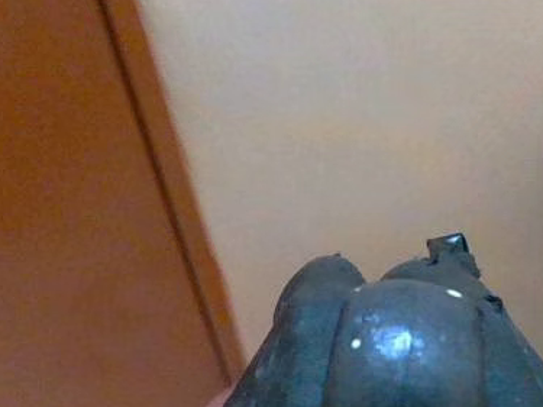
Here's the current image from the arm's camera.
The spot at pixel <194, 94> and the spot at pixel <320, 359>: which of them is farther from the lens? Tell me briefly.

The spot at pixel <194, 94>.

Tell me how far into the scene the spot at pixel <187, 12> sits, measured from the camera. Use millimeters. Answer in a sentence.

I'd say 576 mm.

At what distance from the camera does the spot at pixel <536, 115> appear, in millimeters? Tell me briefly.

Looks like 579 mm.

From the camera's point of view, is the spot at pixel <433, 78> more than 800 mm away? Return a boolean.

false

